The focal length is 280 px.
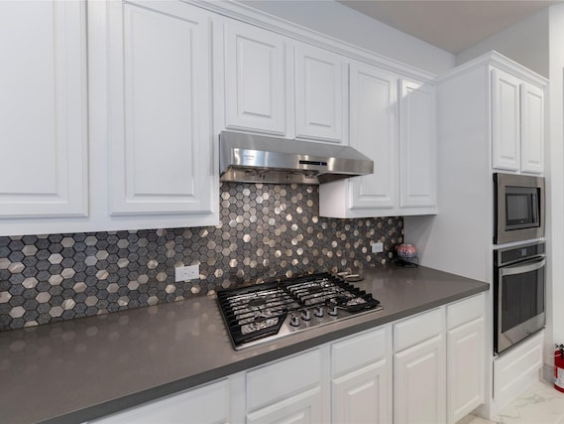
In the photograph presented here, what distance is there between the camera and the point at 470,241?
1.89 metres

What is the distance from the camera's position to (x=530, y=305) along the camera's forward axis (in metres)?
1.98

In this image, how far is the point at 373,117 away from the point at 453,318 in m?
1.32

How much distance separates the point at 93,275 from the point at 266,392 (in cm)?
96

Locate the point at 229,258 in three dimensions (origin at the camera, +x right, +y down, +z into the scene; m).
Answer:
(-0.31, 0.28, 1.70)

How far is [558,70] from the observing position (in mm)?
2100

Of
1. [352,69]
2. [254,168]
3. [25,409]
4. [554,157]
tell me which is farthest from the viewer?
[554,157]

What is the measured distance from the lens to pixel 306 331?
1199mm

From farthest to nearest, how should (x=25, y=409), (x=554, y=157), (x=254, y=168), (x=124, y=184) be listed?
(x=554, y=157) > (x=254, y=168) > (x=124, y=184) > (x=25, y=409)

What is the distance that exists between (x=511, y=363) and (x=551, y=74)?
7.13ft

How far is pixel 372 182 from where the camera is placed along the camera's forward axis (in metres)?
1.82

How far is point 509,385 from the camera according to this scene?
189cm

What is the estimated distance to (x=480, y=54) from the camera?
2.53 meters

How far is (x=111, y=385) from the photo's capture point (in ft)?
2.88

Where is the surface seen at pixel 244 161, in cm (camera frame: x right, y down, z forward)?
(-16, -22, 122)

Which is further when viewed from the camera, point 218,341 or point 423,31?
point 423,31

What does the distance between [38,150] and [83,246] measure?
1.67 feet

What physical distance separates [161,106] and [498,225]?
2.04 metres

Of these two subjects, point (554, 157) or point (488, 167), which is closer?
point (488, 167)

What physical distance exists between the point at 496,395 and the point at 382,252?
116cm

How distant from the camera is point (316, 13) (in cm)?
200

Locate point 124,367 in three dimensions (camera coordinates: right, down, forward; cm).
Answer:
(-52, 52, 98)

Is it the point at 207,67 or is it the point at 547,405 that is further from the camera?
the point at 547,405
